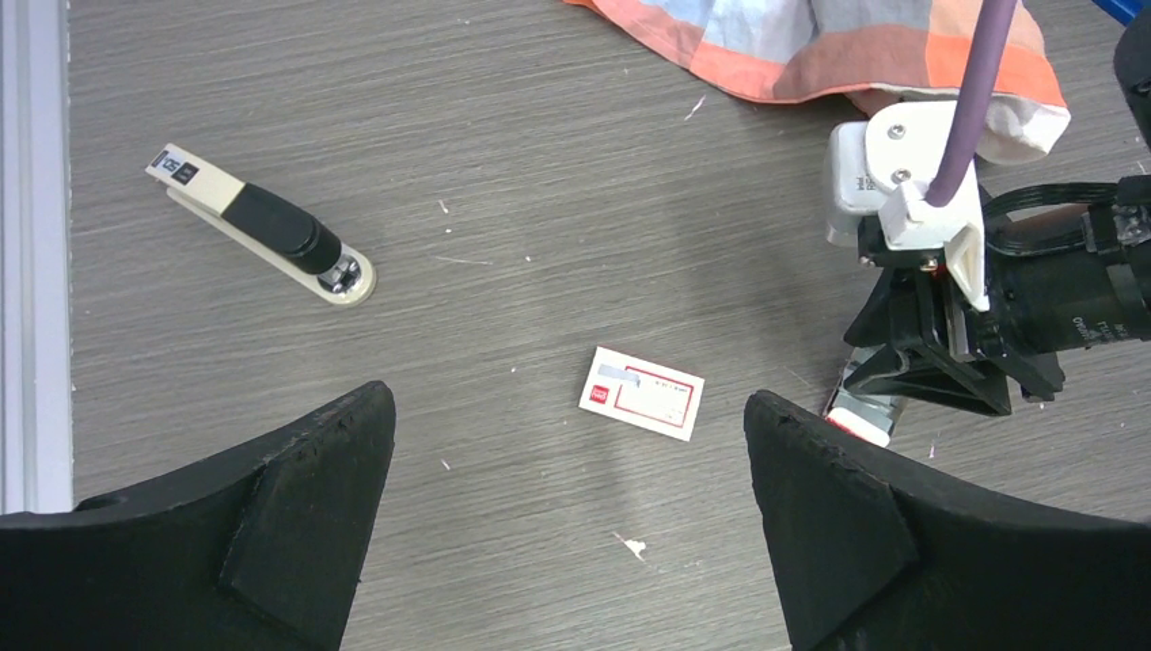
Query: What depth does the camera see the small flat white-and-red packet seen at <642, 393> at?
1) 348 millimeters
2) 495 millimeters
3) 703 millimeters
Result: 1
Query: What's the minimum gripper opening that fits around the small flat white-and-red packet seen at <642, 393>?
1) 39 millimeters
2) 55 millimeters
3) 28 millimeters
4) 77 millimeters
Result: 1
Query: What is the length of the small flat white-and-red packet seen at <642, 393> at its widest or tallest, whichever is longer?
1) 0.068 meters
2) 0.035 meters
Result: 1
